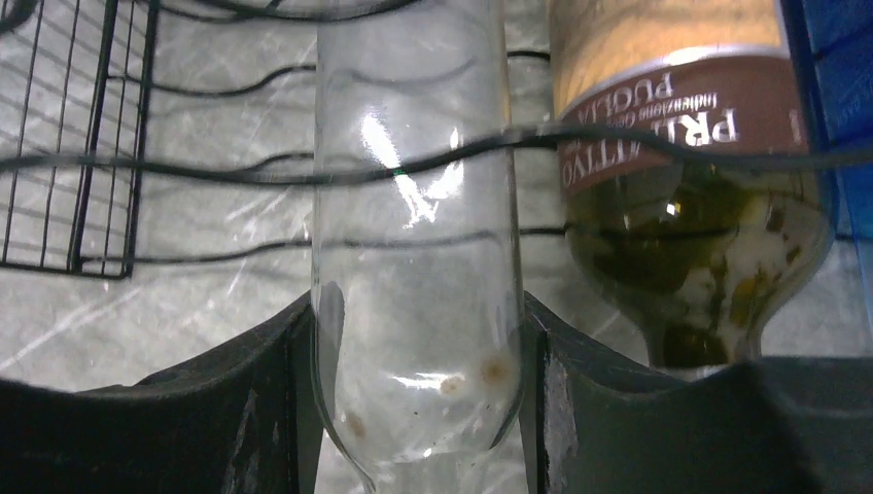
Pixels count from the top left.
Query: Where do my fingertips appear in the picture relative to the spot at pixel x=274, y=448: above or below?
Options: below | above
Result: above
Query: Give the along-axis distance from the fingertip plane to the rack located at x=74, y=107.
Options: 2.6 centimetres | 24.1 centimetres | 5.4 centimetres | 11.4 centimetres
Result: 11.4 centimetres
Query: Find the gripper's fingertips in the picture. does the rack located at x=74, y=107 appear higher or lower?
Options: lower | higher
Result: higher
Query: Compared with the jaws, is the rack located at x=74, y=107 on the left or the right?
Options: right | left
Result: left
